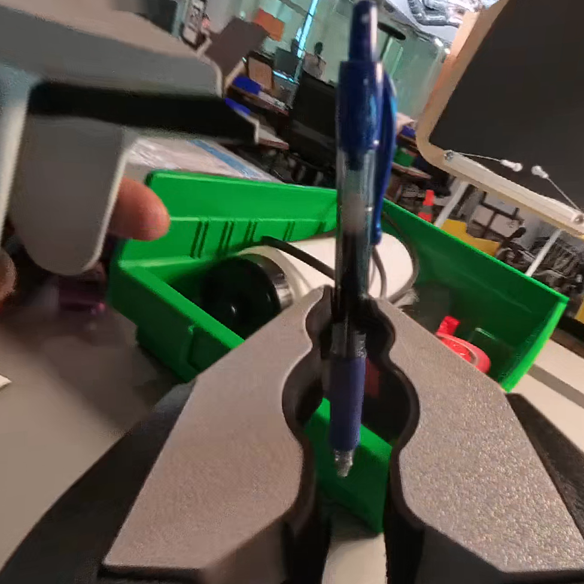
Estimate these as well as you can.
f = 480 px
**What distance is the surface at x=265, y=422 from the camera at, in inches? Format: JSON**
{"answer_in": 3.4}

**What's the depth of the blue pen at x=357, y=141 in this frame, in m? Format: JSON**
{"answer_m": 0.116}

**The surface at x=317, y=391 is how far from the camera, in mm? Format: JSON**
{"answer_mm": 109}

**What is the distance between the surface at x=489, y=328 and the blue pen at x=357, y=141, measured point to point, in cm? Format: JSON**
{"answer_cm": 36.9}

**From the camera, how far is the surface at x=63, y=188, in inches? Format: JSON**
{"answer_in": 6.2}

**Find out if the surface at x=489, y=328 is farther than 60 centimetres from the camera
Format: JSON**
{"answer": false}

